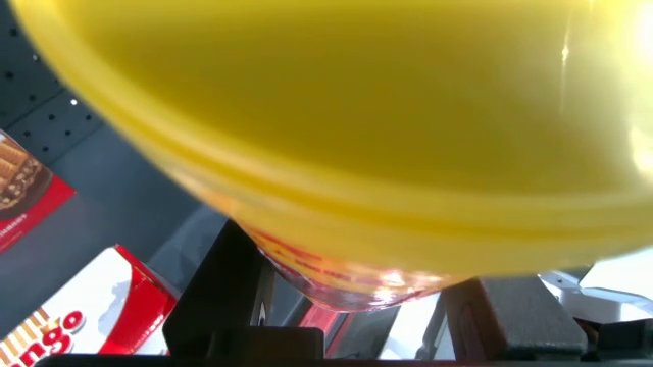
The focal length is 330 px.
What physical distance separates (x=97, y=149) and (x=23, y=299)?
0.148 metres

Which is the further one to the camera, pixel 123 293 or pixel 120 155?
pixel 120 155

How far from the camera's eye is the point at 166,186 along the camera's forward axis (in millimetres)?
338

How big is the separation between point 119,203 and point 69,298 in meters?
0.178

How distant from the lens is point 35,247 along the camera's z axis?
0.296 metres

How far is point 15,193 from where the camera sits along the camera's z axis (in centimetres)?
27.3

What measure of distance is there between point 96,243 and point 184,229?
0.246ft

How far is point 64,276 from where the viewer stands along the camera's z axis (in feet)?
0.945

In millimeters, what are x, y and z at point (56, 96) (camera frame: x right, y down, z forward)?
(-248, -83, 310)

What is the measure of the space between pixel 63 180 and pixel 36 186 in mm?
42

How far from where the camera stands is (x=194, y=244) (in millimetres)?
315

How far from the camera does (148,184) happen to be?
33.6 cm

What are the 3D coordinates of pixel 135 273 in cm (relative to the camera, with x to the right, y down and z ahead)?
(-9.4, 4.3, 16.6)

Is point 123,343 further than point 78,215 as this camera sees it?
No

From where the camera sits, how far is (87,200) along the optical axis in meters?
0.321

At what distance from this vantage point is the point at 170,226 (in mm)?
320

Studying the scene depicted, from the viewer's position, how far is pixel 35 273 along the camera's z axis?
11.29 inches

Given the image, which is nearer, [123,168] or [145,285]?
[145,285]

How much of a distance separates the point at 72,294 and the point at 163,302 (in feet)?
0.156

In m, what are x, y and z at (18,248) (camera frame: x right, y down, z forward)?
(-0.268, 0.054, 0.294)
